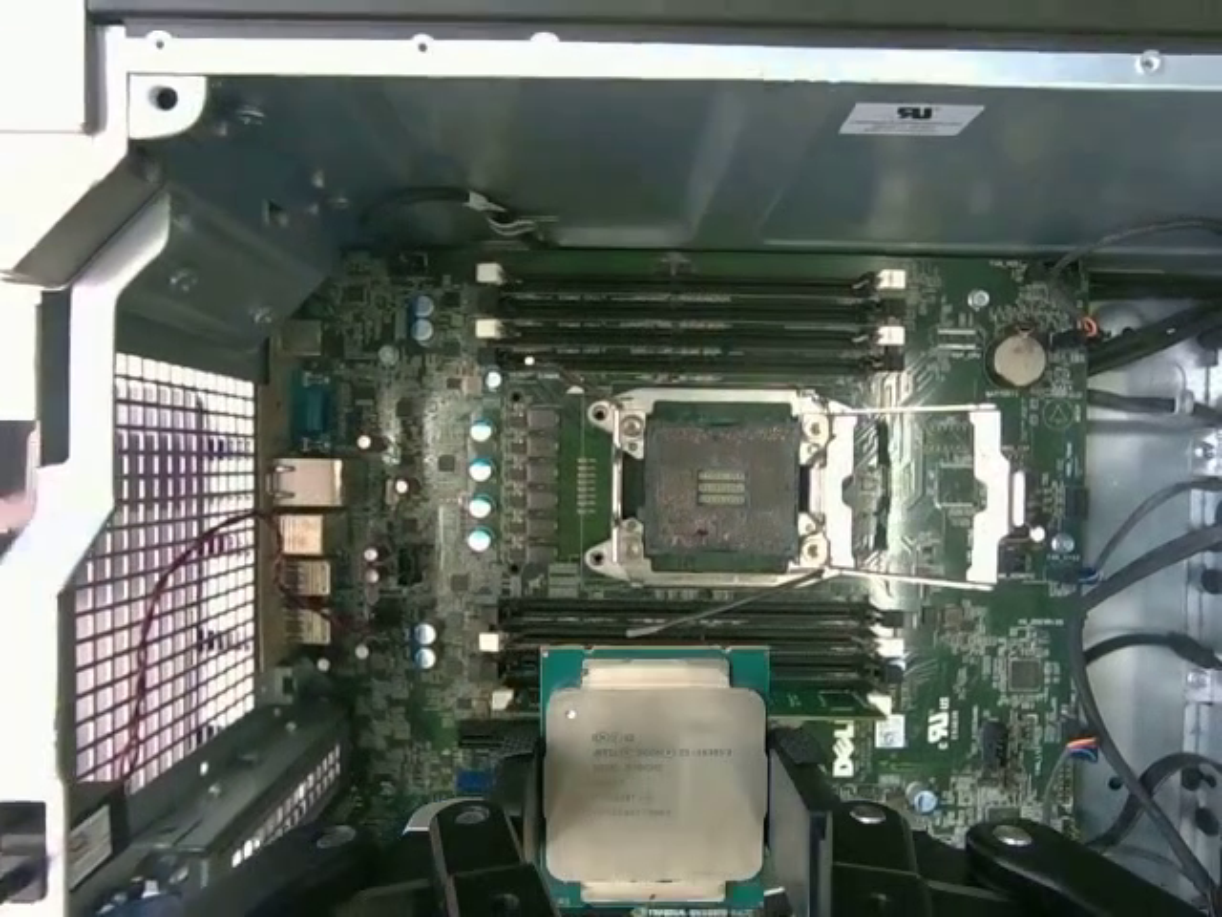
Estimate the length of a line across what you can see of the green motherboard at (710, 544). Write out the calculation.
Real span ≈ 28.8 cm
Edge pixels: (325, 539), (1077, 549)
Span in the image = √((1077 − 325)² + (549 − 539)²) = 752 px
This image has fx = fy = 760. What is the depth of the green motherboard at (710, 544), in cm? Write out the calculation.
Depth = focal length × real span / span in the image = 760 × 28.8 / 752 = 29.1 cm
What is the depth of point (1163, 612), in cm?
30.9
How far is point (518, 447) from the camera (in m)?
0.294
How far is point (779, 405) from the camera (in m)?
0.292
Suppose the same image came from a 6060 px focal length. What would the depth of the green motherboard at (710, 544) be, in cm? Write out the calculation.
Depth = focal length × real span / span in the image = 6060 × 28.8 / 752 = 232.1 cm
